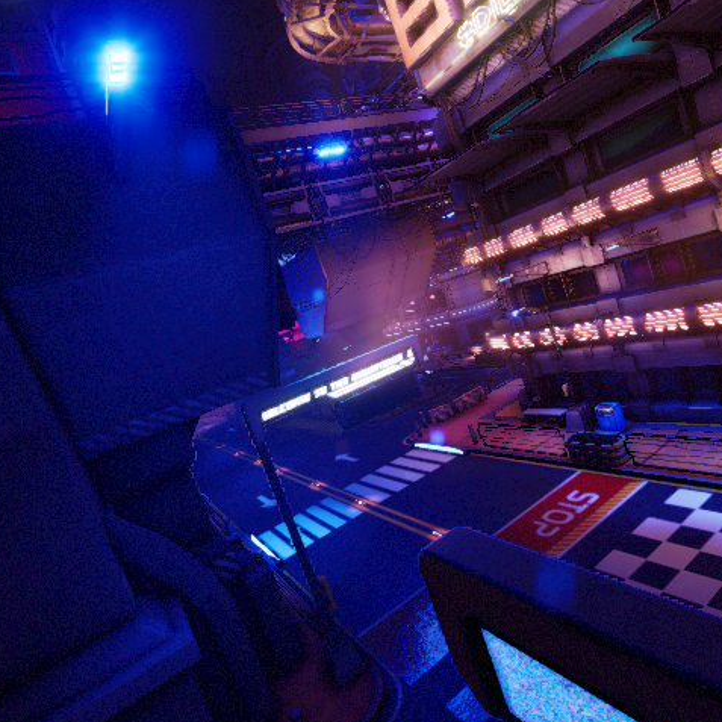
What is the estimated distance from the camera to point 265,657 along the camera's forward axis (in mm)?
12950

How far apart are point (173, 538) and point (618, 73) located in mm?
18016

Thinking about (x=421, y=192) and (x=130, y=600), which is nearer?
(x=130, y=600)

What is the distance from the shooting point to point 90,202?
8830mm

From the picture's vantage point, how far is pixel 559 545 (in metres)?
14.5

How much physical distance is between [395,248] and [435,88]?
11.8m

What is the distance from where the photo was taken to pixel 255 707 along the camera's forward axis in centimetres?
1131

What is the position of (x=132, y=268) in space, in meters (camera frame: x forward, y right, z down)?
(9.14, -4.28, -1.74)

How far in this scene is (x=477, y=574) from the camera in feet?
6.94

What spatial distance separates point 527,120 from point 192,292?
518 inches

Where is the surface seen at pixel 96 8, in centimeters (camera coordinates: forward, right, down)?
(5586, -3040, -4057)

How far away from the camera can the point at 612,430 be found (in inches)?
795

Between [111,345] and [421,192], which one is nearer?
[111,345]

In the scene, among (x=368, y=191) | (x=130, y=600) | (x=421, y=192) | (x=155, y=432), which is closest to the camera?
(x=130, y=600)

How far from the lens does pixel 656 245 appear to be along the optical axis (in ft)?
57.4

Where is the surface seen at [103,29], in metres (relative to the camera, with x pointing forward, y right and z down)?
(54.80, -28.97, -37.40)

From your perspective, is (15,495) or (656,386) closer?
(15,495)

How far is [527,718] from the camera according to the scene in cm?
224

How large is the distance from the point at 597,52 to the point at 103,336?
19229mm

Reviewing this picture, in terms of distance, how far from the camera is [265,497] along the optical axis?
28.6 meters

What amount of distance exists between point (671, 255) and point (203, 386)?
1714cm

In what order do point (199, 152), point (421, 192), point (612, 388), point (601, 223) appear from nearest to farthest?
point (199, 152) → point (601, 223) → point (612, 388) → point (421, 192)

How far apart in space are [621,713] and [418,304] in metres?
60.0
